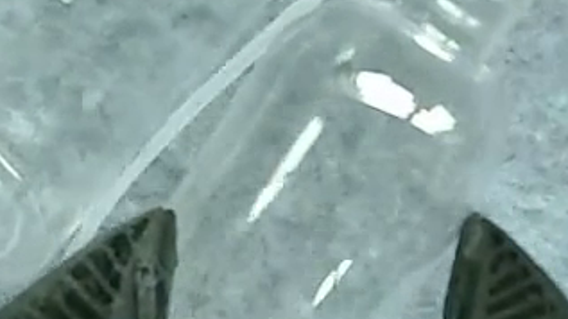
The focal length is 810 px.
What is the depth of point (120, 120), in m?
0.150
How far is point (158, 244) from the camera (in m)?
0.118
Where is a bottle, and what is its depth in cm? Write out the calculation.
Location: (327, 190)
Edge pixels: (195, 154), (411, 293)
Apparent span = sqrt((411 - 195)**2 + (293 - 154)**2) = 257 px
Real span ~ 4.8 cm
Distance = focal length * real span / apparent span = 810 * 4.8 / 257 = 15.1 cm
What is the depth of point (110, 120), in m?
0.151
